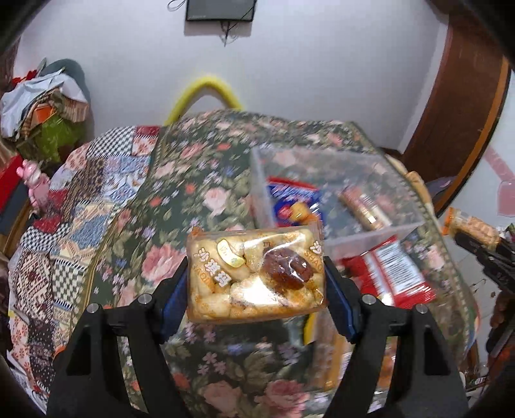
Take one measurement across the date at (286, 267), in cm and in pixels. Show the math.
Real span ≈ 1.9 cm
Edges: (271, 278), (302, 257)
Apparent span = √((302 − 271)² + (278 − 257)²) = 37 px
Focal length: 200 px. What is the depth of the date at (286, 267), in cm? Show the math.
Distance = focal length × real span ÷ apparent span = 200 × 1.9 ÷ 37 = 10.3 cm
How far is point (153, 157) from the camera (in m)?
0.567
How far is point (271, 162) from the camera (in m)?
0.293
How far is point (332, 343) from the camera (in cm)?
14.5
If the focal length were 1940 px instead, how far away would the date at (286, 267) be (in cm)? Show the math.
Distance = focal length × real span ÷ apparent span = 1940 × 1.9 ÷ 37 = 99.6 cm
